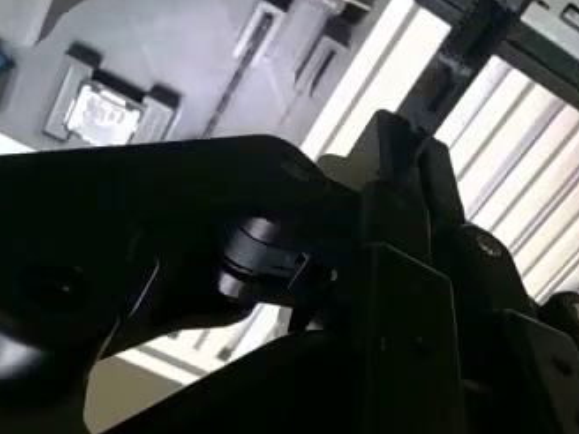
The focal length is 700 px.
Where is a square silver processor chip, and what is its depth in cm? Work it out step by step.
Location: (103, 119)
Opposite edges: (71, 104), (132, 132)
Size in pixels = √((132 - 71)² + (132 - 104)²) = 67 px
Real size ≈ 3.5 cm
Depth = focal length × real size / size in pixels = 700 × 3.5 / 67 = 36.6 cm
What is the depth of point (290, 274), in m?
0.107
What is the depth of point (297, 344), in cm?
8.4
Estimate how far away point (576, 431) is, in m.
0.077
